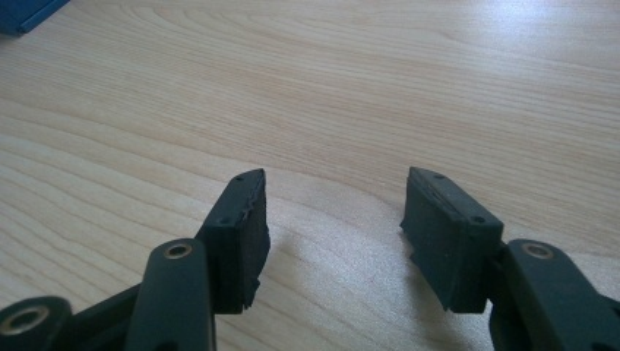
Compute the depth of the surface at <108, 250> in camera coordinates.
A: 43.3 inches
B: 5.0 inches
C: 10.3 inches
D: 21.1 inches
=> B
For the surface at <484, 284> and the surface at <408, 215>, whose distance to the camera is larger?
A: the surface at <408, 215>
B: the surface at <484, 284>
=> A
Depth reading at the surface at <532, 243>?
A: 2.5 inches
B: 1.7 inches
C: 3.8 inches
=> A
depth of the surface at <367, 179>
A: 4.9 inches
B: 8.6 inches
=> A
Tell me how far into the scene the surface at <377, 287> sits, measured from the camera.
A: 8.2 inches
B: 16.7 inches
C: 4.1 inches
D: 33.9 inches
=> C
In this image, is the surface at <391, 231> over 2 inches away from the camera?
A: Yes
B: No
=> A
